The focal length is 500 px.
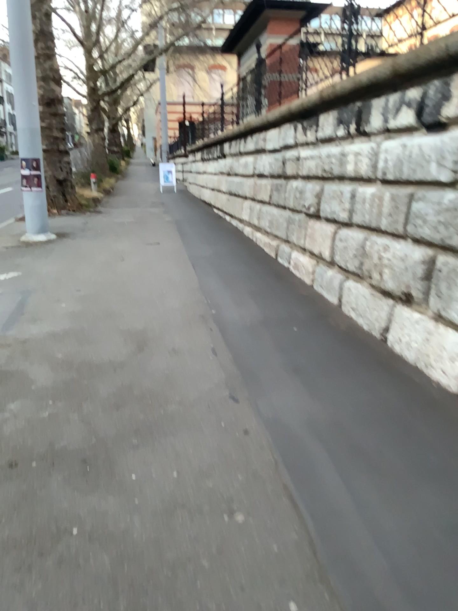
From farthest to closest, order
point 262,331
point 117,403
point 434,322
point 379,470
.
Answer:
point 262,331 > point 434,322 > point 117,403 > point 379,470

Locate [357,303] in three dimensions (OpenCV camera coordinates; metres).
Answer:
(1.27, 0.04, 4.94)

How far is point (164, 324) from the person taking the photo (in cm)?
489

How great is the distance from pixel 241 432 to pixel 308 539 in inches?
36.5

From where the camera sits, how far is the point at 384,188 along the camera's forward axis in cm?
462

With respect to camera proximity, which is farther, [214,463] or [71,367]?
[71,367]

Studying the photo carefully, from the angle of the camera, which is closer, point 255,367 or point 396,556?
point 396,556

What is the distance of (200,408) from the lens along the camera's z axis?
329cm

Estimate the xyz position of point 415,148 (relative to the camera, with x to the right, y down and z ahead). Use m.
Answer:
(1.54, -1.24, 4.15)

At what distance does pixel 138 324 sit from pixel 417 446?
115 inches

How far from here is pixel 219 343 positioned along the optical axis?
4.41 meters

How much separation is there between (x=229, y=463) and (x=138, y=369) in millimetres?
1452

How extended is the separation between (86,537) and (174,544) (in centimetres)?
39

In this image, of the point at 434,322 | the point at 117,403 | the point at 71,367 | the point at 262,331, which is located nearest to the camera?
the point at 117,403

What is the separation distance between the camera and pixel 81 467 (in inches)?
105

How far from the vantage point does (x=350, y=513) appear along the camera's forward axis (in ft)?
7.45

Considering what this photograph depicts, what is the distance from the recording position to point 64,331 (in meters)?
4.78

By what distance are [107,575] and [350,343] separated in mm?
2954

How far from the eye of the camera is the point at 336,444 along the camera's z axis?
2830 mm

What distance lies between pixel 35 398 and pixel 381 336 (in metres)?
2.89

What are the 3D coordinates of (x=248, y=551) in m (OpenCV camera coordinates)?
(0.08, 1.04, 2.07)

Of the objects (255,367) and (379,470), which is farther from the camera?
(255,367)

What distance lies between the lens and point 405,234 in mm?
4207
